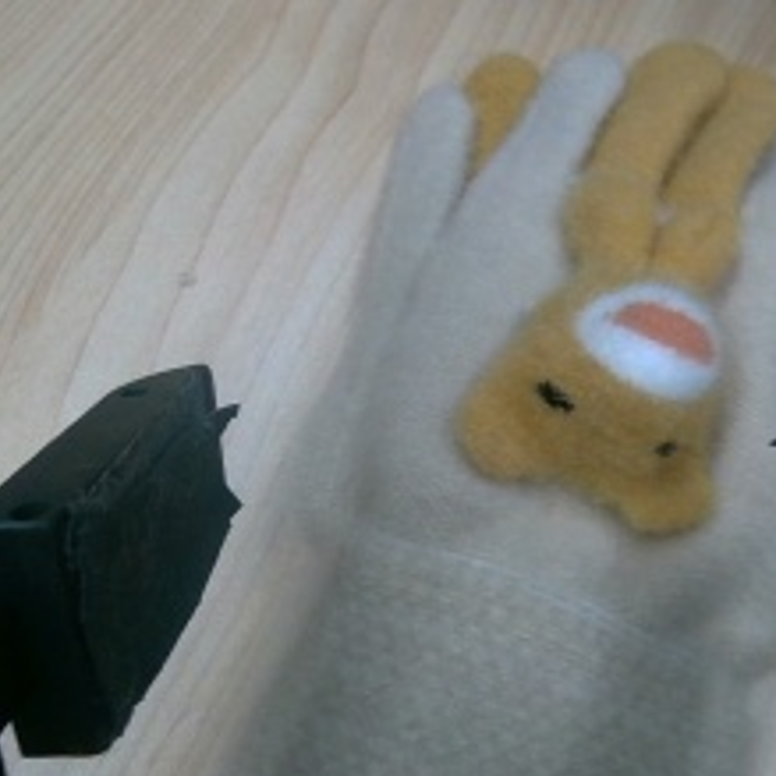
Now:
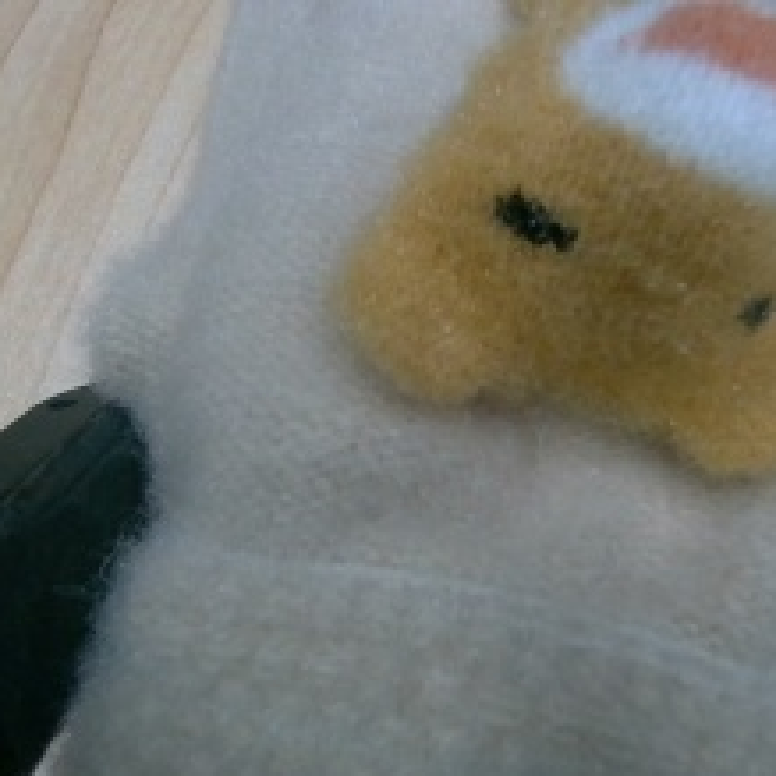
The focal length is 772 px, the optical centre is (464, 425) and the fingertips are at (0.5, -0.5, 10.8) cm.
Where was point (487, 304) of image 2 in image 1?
[529, 433]
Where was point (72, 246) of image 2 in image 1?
[274, 306]
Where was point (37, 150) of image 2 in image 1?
[254, 241]
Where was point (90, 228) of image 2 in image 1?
[286, 297]
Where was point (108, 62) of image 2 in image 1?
[304, 187]
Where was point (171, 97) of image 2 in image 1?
[343, 219]
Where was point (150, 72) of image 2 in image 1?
[331, 199]
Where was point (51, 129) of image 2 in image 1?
[264, 228]
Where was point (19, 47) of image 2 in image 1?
[246, 167]
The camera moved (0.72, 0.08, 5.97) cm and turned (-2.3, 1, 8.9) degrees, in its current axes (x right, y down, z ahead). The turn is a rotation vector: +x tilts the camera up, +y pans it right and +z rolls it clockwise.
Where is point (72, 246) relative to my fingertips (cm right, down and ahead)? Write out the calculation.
Match in image 1: (274, 306)
Lens distortion: small
With the camera's turn undone = (274, 306) rotated by (2.3, -1, -8.9) degrees = (240, 306)
Disparity in x = 240 - 72 = 168 px
Pixels from centre = 240 - 464 = -224 px
Depth = (focal length · move right - pixels from centre · move ahead) / disparity = (772 · 0.72 - (-224) · 5.97) / 168 = (555.84 - (-1337.28)) / 168 = 1893.12 / 168 = 11.3 cm
Right of the camera = (x - centre x) · depth / focal length = (72 - 464) · 11.3 / 772 = -5.7 cm
Down from the camera = (y - centre y) · depth / focal length = (246 - 425) · 11.3 / 772 = -2.6 cm
From the fingertips = (right, down, depth) - fingertips = (-5.7, -2.6, 11.3) - (0.5, -0.5, 10.8) = (-6.2, -2.1, 0.5) cm
Between the fingers? no
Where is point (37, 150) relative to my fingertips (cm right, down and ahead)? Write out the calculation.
Match in image 1: (254, 241)
Lens distortion: small
With the camera's turn undone = (254, 241) rotated by (2.3, -1, -8.9) degrees = (209, 243)
Disparity in x = 209 - 37 = 172 px
Pixels from centre = 209 - 464 = -255 px
Depth = (focal length · move right - pixels from centre · move ahead) / disparity = (772 · 0.72 - (-255) · 5.97) / 172 = (555.84 - (-1522.35)) / 172 = 2078.19 / 172 = 12.1 cm
Right of the camera = (x - centre x) · depth / focal length = (37 - 464) · 12.1 / 772 = -6.7 cm
Down from the camera = (y - centre y) · depth / focal length = (150 - 425) · 12.1 / 772 = -4.3 cm
From the fingertips = (right, down, depth) - fingertips = (-6.7, -4.3, 12.1) - (0.5, -0.5, 10.8) = (-7.2, -3.8, 1.3) cm
Between the fingers? no
